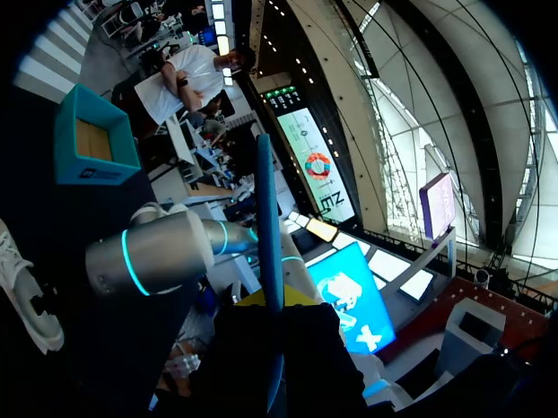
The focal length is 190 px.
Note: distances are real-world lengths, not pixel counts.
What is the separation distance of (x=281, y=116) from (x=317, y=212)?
3.667 m

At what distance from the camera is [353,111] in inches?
194.79

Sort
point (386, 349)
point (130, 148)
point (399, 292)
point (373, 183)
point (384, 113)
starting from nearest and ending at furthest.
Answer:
point (130, 148) < point (386, 349) < point (399, 292) < point (384, 113) < point (373, 183)

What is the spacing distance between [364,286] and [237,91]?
24.824 ft

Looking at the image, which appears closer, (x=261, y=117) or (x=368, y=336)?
(x=368, y=336)

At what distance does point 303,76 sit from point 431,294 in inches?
282.03

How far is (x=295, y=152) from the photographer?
250.75 inches

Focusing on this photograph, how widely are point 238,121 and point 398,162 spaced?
5.579 metres

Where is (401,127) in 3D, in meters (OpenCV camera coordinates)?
(3.322, -2.230, 4.040)

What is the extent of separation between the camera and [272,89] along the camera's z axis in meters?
6.172

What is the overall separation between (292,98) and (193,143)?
501.2cm

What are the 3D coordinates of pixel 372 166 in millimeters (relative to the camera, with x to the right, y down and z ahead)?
(2956, -1358, 5384)

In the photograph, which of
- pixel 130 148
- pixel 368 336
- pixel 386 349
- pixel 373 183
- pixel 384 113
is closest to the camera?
pixel 130 148

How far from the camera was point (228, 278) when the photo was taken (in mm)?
3425

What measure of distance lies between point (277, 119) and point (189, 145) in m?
4.480

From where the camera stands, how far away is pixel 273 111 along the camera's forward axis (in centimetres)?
623.1

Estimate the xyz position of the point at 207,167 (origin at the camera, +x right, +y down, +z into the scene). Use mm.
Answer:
(-1510, -887, 3763)

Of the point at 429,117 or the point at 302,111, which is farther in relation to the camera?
the point at 302,111

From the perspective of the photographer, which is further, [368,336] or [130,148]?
[368,336]

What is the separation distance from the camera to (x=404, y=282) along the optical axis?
1586mm

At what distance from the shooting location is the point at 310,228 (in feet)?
20.347

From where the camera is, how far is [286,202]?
6.783 m

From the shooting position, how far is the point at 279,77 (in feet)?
20.104
